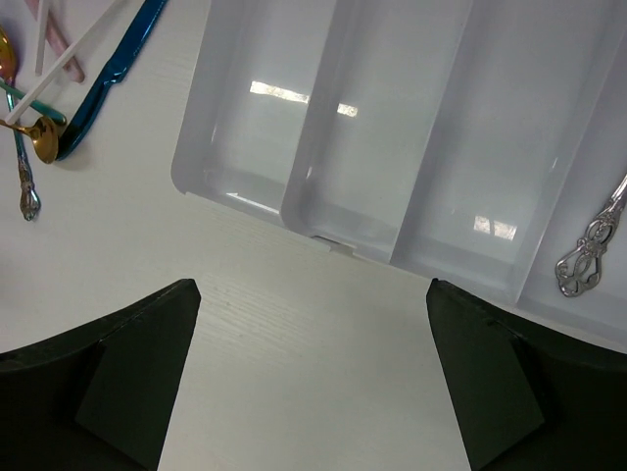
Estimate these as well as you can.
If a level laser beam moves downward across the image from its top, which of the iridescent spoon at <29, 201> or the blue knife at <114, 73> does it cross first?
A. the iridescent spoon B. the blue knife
B. the blue knife
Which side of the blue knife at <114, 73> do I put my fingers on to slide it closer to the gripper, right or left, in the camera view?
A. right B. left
B. left
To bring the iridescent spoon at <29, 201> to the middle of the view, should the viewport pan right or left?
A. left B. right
A. left
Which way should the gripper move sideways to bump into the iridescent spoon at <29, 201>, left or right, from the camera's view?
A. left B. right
A. left
